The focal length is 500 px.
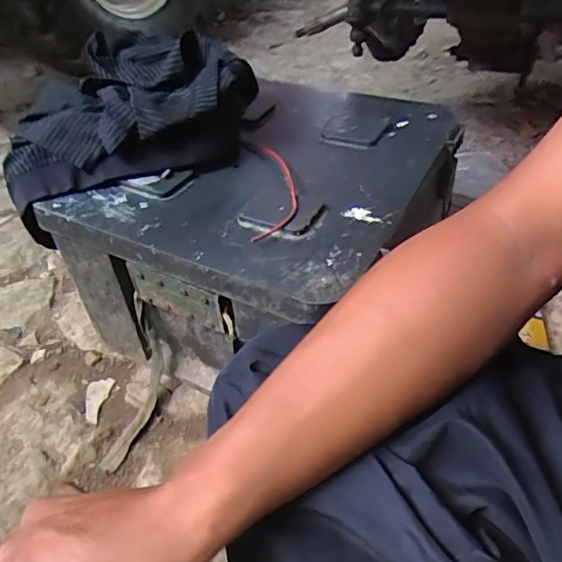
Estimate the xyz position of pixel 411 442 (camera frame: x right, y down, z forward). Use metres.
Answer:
(0.076, 0.095, 0.293)

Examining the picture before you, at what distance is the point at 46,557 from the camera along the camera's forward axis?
23.8 cm

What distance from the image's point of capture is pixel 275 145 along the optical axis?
1.862 feet

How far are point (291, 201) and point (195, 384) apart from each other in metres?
0.255

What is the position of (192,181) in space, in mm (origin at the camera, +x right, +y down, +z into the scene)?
(-92, -104, 521)

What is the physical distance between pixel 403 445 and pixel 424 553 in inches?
2.22

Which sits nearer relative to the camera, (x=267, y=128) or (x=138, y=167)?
(x=138, y=167)

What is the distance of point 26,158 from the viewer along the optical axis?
50.4 cm

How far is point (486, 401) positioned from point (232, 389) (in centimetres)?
16.2

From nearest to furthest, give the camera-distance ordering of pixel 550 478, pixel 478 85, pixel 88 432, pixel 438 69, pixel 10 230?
pixel 550 478 < pixel 88 432 < pixel 10 230 < pixel 478 85 < pixel 438 69

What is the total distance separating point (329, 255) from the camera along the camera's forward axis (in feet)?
1.389

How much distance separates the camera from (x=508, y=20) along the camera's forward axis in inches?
20.50

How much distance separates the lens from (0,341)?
0.669 meters

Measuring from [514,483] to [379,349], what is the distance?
11.0 cm

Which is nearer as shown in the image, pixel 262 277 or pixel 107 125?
pixel 262 277

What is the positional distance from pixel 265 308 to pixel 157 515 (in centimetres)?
19.8

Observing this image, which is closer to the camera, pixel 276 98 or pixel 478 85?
pixel 276 98

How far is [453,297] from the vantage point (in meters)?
0.283

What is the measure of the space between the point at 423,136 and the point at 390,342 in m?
0.362

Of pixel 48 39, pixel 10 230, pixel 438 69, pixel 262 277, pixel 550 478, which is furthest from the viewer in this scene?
pixel 438 69

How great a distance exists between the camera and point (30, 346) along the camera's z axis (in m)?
0.663

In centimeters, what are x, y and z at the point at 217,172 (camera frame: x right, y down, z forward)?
(-6.8, -11.6, 53.5)

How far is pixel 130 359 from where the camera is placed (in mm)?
638
